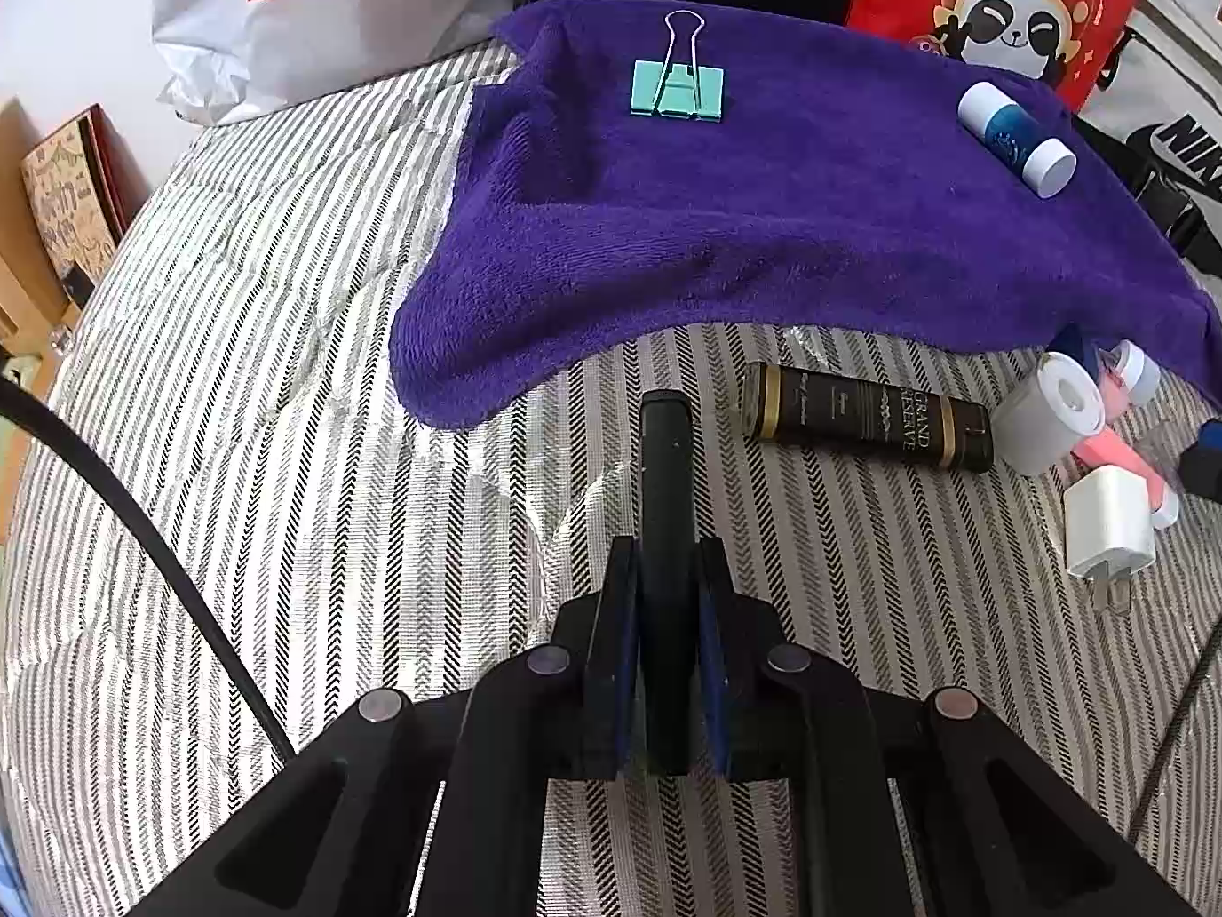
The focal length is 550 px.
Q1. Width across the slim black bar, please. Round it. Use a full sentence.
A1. The slim black bar is roughly 0.01 meters across.

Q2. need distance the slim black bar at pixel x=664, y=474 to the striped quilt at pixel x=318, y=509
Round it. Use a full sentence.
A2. The real-world distance between the slim black bar and the striped quilt is approximately 0.09 meters.

